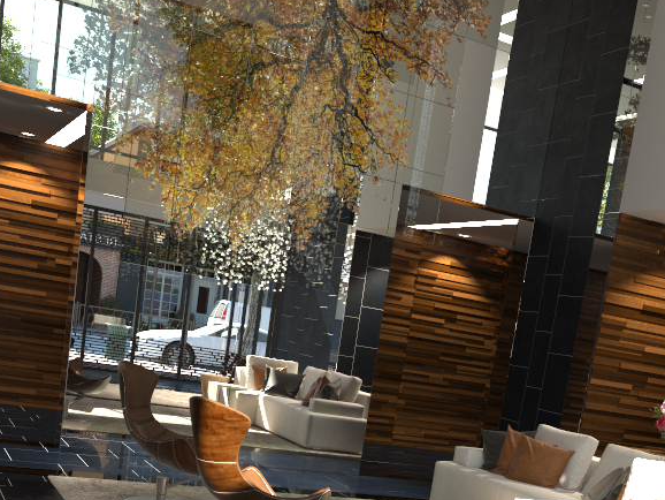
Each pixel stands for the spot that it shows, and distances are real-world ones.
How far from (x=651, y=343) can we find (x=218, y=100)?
4.43 m

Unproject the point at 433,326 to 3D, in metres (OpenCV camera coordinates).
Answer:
(1.32, 0.97, 13.25)

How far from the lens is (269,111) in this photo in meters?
8.39

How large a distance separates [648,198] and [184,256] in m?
3.97

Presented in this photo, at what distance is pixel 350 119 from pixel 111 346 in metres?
2.75

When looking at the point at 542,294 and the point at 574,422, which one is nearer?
the point at 574,422

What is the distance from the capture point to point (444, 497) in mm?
8011

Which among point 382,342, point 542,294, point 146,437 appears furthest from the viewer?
point 382,342

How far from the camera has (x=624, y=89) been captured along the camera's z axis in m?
9.48

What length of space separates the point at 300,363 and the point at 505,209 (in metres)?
2.64

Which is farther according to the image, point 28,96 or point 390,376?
point 390,376

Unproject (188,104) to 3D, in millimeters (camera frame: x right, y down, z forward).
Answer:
(-1060, -1029, 8148)

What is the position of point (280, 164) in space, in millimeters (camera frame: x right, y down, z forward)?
(-400, -640, 8411)

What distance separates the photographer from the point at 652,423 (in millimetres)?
9317

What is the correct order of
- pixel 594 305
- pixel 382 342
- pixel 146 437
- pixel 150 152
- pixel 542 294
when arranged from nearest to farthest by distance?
1. pixel 146 437
2. pixel 150 152
3. pixel 594 305
4. pixel 542 294
5. pixel 382 342

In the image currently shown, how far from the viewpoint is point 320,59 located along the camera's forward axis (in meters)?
8.56

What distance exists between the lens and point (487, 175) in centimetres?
1020

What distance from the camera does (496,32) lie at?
9.17 metres

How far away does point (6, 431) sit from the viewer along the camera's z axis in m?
9.16

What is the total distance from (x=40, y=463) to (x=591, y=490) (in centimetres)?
418

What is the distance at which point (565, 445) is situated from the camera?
7641mm

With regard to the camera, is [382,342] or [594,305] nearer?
[594,305]

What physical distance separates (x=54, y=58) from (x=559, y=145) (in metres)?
4.68
